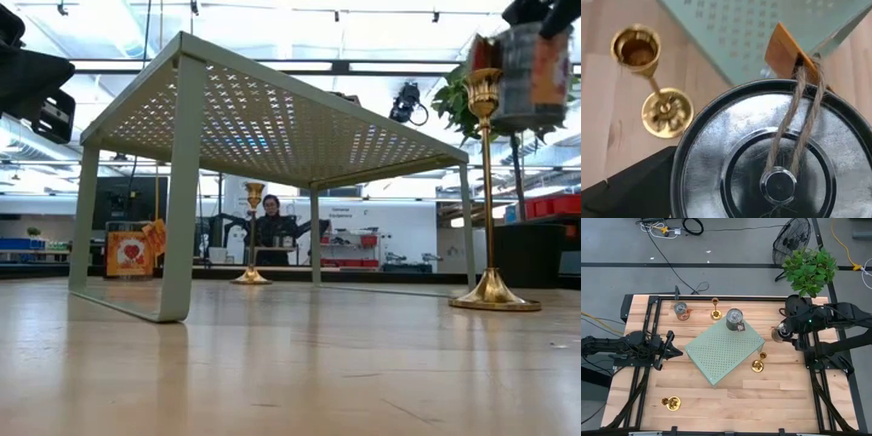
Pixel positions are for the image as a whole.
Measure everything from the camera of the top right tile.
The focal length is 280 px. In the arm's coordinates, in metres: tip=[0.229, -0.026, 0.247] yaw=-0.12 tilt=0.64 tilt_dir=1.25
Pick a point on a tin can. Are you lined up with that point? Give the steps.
Tin can: pixel (782, 171)
Going straight down, the gripper lands at: (775, 158)
Gap right in the image ≈ -0.001 m
Gap up in the image ≈ -0.006 m
Image right, in the arm's axes = (cos(yaw), sin(yaw)) = (cos(-0.12), sin(-0.12)) = (0.993, -0.120)
Image up, in the arm's axes = (-sin(yaw), cos(yaw)) = (0.120, 0.993)
Move = gap right × image right + gap up × image up = -0.001 × (0.993, -0.120) + (-0.006) × (0.120, 0.993) = (-0.002, -0.006) m
Target = tip + move = (0.229, -0.026) + (-0.002, -0.006) = (0.227, -0.032) m
Distance to move = √((-0.002)² + (-0.006)²) = 0.006 m
Lined up (within 0.02 m)? 0.006 < 0.02, so yes
